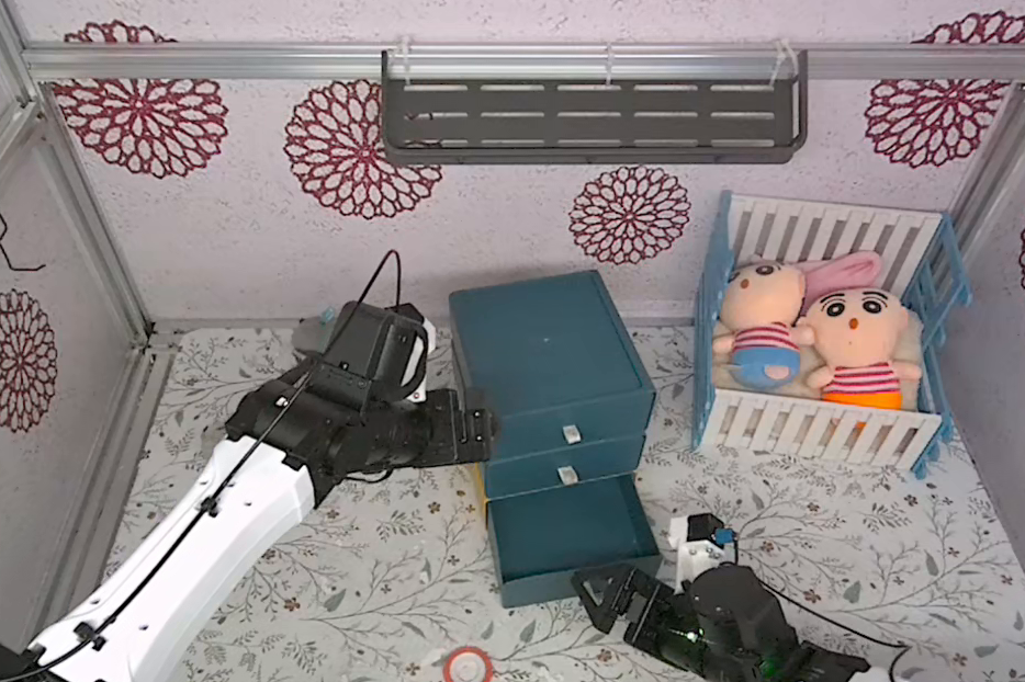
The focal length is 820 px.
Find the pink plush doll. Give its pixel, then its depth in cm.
(763, 304), 107.4 cm
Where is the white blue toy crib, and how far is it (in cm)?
(822, 330), 104.3 cm
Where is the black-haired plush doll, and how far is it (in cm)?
(853, 326), 102.5 cm
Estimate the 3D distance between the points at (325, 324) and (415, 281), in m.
0.166
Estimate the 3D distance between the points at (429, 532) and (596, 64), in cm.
59.4
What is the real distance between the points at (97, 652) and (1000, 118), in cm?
115.0
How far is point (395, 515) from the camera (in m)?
1.034
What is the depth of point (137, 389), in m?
1.191
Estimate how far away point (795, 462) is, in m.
1.086
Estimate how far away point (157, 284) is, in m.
1.230
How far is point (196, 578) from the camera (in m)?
0.472
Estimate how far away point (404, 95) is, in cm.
95.3
